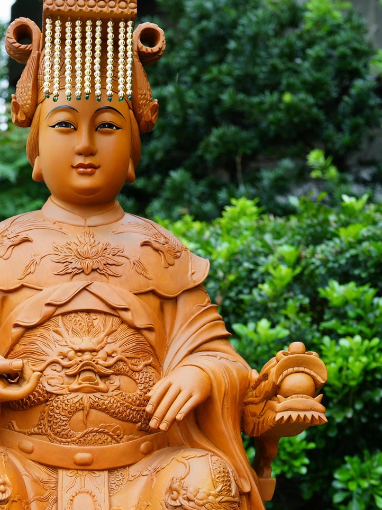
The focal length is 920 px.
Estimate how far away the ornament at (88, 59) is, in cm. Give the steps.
Endpoints: (89, 19), (87, 98)
Real span ~ 8.9 cm
Span in the image = sqrt((89 - 87)**2 + (98 - 19)**2) = 79 px
Depth = focal length * real span / span in the image = 920 * 8.9 / 79 = 103.6 cm
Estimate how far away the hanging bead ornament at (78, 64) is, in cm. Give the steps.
Endpoints: (78, 19), (78, 99)
Real span ~ 8.9 cm
Span in the image = 99 - 19 = 80 px
Depth = focal length * real span / span in the image = 920 * 8.9 / 80 = 102.3 cm
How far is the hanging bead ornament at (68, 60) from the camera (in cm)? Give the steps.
Endpoints: (68, 21), (68, 99)
Real span ~ 8.8 cm
Span in the image = 99 - 21 = 78 px
Depth = focal length * real span / span in the image = 920 * 8.8 / 78 = 103.8 cm
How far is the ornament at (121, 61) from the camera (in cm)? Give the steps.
Endpoints: (121, 20), (120, 101)
Real span ~ 9.1 cm
Span in the image = sqrt((121 - 120)**2 + (101 - 20)**2) = 81 px
Depth = focal length * real span / span in the image = 920 * 9.1 / 81 = 103.4 cm
